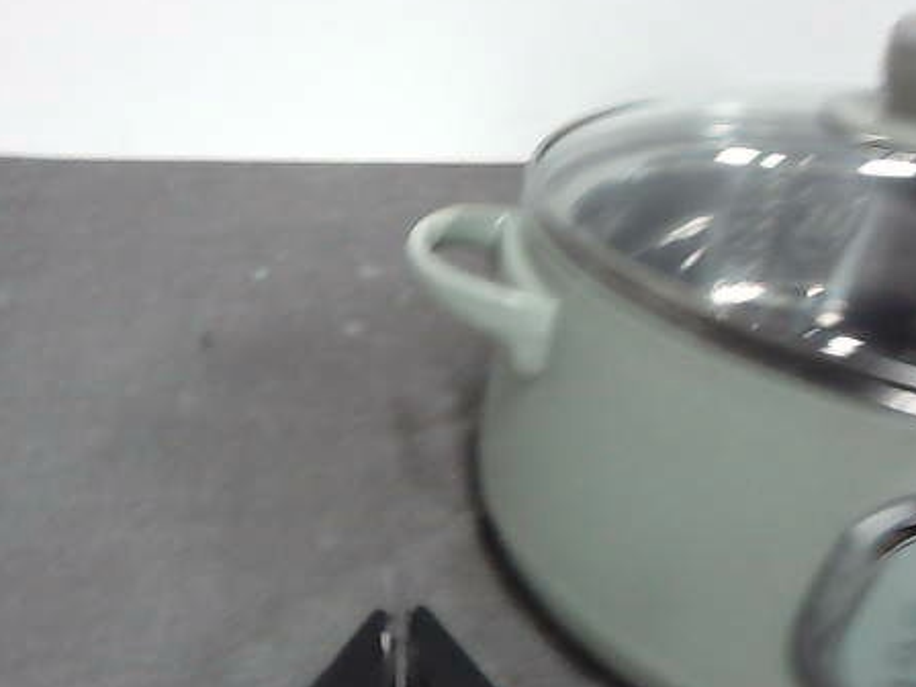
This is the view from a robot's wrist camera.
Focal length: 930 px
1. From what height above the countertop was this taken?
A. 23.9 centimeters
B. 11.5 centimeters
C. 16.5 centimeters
A
